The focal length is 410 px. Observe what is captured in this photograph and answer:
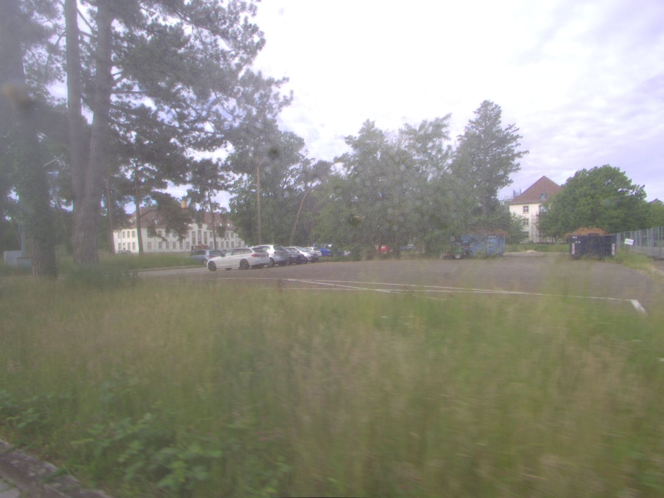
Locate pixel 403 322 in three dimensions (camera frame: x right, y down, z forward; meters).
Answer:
(0.94, 0.93, 5.41)

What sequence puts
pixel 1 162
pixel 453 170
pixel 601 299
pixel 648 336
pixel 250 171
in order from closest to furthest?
pixel 648 336, pixel 601 299, pixel 250 171, pixel 453 170, pixel 1 162

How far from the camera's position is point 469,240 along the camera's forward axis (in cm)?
3041

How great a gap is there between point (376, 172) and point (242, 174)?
40.2ft

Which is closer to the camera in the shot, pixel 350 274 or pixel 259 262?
pixel 350 274

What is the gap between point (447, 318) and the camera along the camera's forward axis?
4854 millimetres

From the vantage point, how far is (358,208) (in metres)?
30.1

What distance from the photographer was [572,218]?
65905 mm

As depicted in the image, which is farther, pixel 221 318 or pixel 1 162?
pixel 1 162

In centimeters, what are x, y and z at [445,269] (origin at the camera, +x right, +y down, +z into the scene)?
(539, 93, 1949)

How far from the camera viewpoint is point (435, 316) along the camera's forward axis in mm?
5360

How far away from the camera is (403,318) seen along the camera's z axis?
5350 mm

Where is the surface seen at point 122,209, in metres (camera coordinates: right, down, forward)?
(-39.91, -7.21, 76.59)

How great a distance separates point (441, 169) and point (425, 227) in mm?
3958

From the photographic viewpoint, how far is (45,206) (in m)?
13.4

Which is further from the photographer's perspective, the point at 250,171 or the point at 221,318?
the point at 250,171

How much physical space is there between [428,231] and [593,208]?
160ft

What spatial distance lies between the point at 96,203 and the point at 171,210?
2762 centimetres

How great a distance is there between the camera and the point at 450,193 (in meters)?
27.9

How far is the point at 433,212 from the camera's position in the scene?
27.8 meters

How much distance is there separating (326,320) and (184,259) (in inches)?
1332

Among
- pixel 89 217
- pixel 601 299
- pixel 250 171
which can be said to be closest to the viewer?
pixel 601 299

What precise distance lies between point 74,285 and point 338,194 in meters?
22.8
